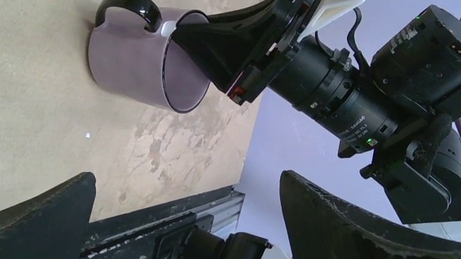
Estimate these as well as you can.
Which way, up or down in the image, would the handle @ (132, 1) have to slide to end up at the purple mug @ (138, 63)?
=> down
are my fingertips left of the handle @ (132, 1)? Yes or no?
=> no
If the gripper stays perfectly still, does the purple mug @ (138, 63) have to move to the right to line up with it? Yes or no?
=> yes
